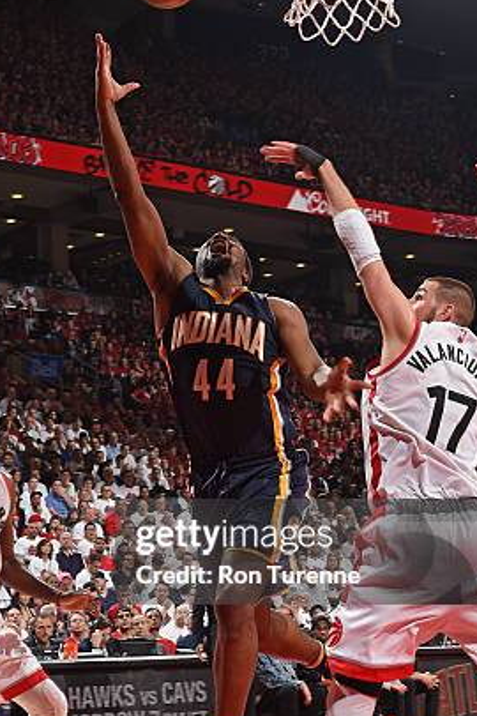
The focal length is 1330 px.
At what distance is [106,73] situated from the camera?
5221mm

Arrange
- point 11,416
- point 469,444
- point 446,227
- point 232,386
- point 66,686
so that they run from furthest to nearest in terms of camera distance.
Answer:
point 446,227
point 11,416
point 66,686
point 232,386
point 469,444

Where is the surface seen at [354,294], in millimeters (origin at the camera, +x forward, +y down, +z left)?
(28400, -1353, -2461)

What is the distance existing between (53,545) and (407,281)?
1776cm

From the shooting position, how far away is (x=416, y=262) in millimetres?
29154

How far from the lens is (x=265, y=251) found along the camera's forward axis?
2752 centimetres

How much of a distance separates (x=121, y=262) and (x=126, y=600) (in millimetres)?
13453

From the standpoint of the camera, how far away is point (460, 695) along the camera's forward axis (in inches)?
538

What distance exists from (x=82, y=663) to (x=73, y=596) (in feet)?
16.8

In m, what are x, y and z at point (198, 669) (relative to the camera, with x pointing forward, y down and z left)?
(11.53, 2.71, 0.35)

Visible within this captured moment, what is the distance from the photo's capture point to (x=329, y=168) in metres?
4.51

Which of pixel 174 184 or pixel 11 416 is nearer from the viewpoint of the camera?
pixel 11 416

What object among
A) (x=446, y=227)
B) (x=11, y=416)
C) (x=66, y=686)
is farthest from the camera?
(x=446, y=227)

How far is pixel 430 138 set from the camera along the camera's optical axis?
29254 mm

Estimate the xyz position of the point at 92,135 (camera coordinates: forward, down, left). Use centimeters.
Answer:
(2291, -384, 252)

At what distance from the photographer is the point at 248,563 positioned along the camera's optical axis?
5140 millimetres

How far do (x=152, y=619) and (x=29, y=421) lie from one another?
5890 mm

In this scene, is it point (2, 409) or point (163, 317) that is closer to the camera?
point (163, 317)

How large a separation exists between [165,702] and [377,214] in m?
15.5

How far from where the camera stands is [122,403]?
20511 millimetres

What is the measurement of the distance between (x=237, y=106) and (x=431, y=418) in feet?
77.4

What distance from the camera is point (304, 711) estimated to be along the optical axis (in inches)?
478
